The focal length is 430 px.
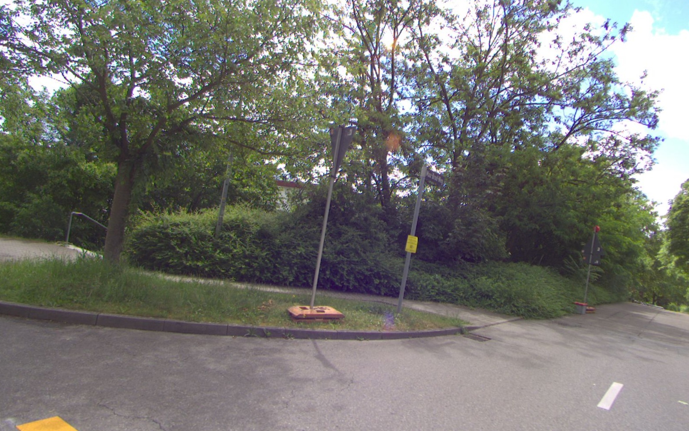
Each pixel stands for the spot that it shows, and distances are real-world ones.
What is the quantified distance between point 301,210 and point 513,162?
271 inches

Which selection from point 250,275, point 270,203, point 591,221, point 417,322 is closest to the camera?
point 417,322

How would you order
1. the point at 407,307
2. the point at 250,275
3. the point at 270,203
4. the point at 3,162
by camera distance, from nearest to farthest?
the point at 407,307 < the point at 250,275 < the point at 3,162 < the point at 270,203

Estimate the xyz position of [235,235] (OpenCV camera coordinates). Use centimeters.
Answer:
(-280, 51, 1141)

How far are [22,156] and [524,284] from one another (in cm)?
1606

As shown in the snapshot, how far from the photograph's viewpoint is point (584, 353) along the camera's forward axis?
7663mm

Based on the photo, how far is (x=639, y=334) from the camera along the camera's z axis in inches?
449

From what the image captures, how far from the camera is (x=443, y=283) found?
12.0 m

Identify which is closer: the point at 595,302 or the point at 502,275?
the point at 502,275

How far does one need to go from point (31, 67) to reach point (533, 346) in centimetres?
956

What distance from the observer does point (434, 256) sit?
13.6 meters

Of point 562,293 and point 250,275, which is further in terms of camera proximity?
point 562,293

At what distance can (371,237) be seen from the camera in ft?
42.9

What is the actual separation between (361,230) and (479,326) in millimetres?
5019

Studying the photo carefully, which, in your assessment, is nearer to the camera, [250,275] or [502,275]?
[250,275]

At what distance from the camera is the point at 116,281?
264 inches

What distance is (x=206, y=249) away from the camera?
11.0 meters

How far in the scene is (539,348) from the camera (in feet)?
25.0

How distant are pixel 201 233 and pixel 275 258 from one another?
75.7 inches

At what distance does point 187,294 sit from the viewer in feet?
22.5

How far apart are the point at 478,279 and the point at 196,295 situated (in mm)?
8614

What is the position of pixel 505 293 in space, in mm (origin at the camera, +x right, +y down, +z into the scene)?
(4542, 2109, 11857)

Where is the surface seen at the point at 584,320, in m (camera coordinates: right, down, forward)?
(7.30, 3.05, 12.58)
